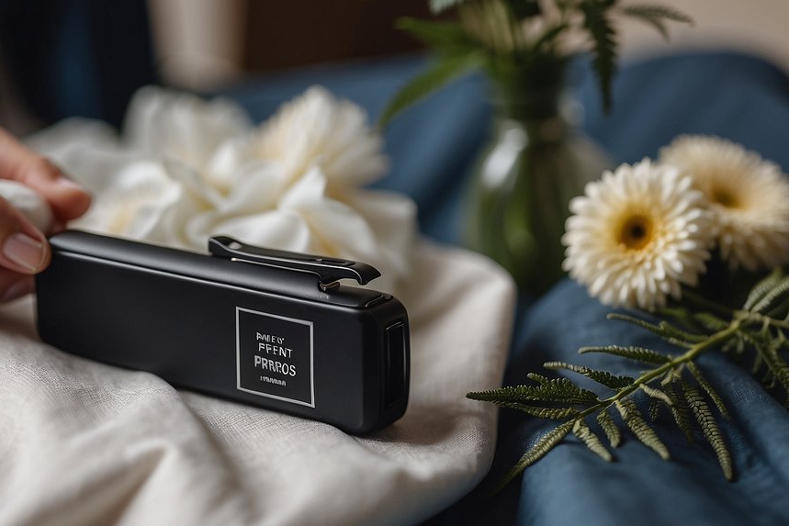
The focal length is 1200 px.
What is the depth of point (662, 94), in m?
0.746
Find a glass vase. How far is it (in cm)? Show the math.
Pixel: (530, 175)
Endpoints: (521, 291), (541, 66)
Span in the image = √((541 - 521)² + (291 - 66)²) = 226 px
Physical span ≈ 11.5 cm
Depth = focal length × physical span / span in the image = 1200 × 11.5 / 226 = 61.1 cm
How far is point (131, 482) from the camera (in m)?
0.408
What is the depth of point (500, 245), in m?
0.632
